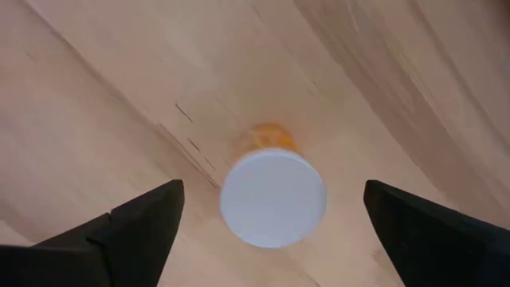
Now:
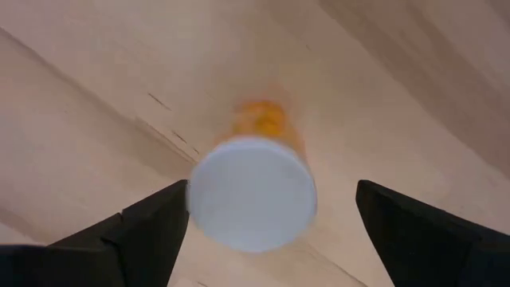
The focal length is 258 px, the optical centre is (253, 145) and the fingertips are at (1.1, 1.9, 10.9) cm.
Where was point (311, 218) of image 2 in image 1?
[319, 221]
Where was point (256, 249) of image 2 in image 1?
[271, 245]
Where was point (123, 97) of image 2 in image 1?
[150, 103]
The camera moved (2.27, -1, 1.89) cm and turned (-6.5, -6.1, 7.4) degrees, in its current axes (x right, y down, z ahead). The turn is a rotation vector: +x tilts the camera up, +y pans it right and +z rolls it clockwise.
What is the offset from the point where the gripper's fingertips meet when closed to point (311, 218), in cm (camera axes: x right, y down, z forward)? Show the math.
In image 1: (319, 221)
Lens distortion: small
Without the rotation = (319, 221) rotated by (6.5, 6.1, -7.4) degrees = (355, 181)
Disparity in x = 355 − 311 = 44 px
Pixels from centre = 355 − 253 = 102 px
Depth = (focal length × move right − pixels from centre × move ahead) ÷ disparity = (258 × 2.27 − 102 × 1.89) ÷ 44 = (585.66 − 192.78) ÷ 44 = 392.88 ÷ 44 = 8.9 cm
Right of the camera = (x − centre x) × depth ÷ focal length = (311 − 253) × 8.9 ÷ 258 = 2.0 cm
Down from the camera = (y − centre y) × depth ÷ focal length = (218 − 145) × 8.9 ÷ 258 = 2.5 cm
From the fingertips = (right, down, depth) − fingertips = (2.0, 2.5, 8.9) − (1.1, 1.9, 10.9) = (0.9, 0.6, -2.0) cm
Between the fingers? yes
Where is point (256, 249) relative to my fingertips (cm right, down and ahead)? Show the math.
In image 1: (271, 245)
Lens distortion: small
Without the rotation = (271, 245) rotated by (6.5, 6.1, -7.4) degrees = (308, 209)
Disparity in x = 308 − 256 = 52 px
Pixels from centre = 308 − 253 = 55 px
Depth = (focal length × move right − pixels from centre × move ahead) ÷ disparity = (258 × 2.27 − 55 × 1.89) ÷ 52 = (585.66 − 103.95) ÷ 52 = 481.71 ÷ 52 = 9.3 cm
Right of the camera = (x − centre x) × depth ÷ focal length = (256 − 253) × 9.3 ÷ 258 = 0.1 cm
Down from the camera = (y − centre y) × depth ÷ focal length = (249 − 145) × 9.3 ÷ 258 = 3.7 cm
From the fingertips = (right, down, depth) − fingertips = (0.1, 3.7, 9.3) − (1.1, 1.9, 10.9) = (-1.0, 1.8, -1.6) cm
Between the fingers? maybe
